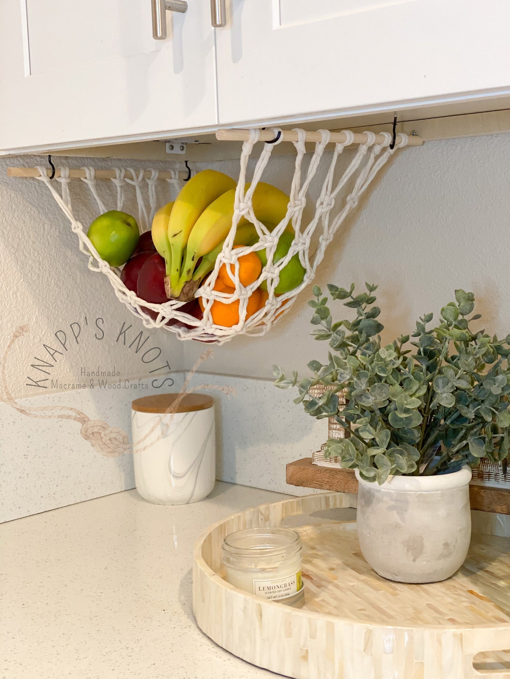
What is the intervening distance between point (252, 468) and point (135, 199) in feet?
1.55

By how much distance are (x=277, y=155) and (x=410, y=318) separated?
320 millimetres

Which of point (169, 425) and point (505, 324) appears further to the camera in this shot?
point (169, 425)

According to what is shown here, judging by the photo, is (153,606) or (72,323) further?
(72,323)

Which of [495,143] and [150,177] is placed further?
[150,177]

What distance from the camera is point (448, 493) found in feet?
2.34

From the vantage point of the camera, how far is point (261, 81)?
0.66m

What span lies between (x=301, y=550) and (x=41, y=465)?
1.56ft

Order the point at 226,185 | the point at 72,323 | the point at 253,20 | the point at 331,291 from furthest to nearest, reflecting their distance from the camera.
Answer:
the point at 72,323, the point at 226,185, the point at 331,291, the point at 253,20

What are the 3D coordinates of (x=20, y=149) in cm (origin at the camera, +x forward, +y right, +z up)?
(90, -29, 23)

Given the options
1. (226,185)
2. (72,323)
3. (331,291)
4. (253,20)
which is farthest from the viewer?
(72,323)

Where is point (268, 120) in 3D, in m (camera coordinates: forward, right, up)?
(0.68, 0.01, 0.20)

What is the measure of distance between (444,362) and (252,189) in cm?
31

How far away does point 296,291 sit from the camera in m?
0.93

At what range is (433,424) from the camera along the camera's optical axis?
77 centimetres

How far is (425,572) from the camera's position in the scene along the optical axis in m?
0.73

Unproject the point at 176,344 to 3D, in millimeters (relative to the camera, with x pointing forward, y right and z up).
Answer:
(1286, -137, -8)

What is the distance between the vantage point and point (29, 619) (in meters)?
0.77

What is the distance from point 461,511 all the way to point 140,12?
0.59 meters

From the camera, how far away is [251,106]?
674 millimetres

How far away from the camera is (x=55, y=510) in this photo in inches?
43.9

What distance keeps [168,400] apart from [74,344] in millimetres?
169

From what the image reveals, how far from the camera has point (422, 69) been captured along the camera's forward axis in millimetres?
573
